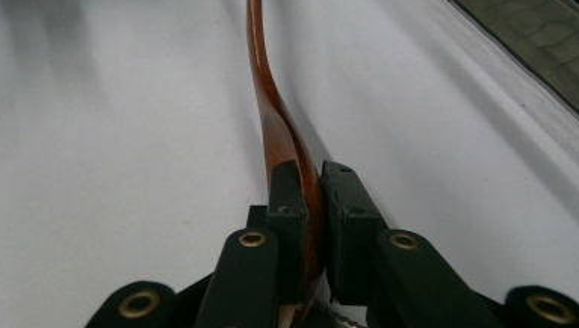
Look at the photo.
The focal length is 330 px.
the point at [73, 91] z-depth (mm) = 152
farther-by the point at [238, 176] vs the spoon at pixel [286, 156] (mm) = 31
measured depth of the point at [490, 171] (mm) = 122
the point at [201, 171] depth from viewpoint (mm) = 129
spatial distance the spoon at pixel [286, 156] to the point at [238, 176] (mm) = 37
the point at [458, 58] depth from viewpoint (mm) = 144
